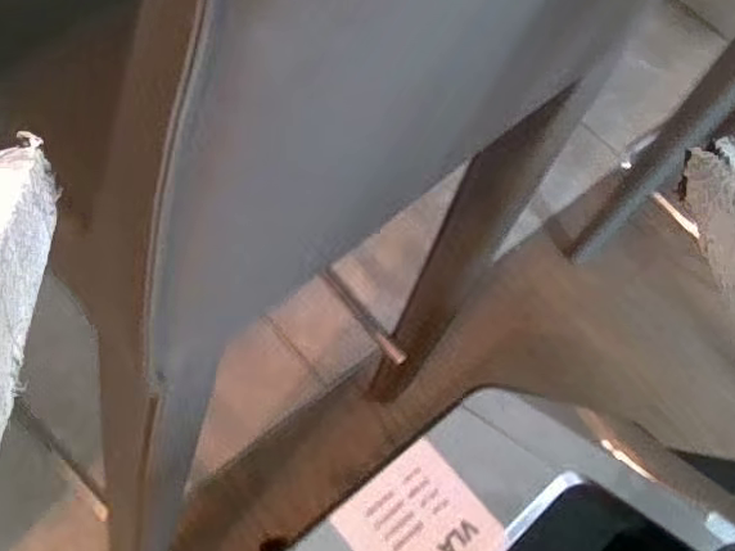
Prompt: I'd like to know which is nearer the camera: the spot at 184,98 or the spot at 282,507.
Response: The spot at 184,98 is in front.

Prompt: I need to know which is nearer the camera, the spot at 165,7 or the spot at 377,257.
Response: The spot at 165,7, I think.

Prompt: the camera and the spot at 536,225 more than 70 cm apart? Write 1 for yes and 0 for no.
Response: 1

Prompt: Which sits in front relative to the camera, the spot at 17,34 or the spot at 194,254?
Response: The spot at 194,254 is closer.

Prompt: The spot at 165,7 from the spot at 536,225, distance, in centimeters? A rough figure will do.
Response: That's roughly 103 cm.

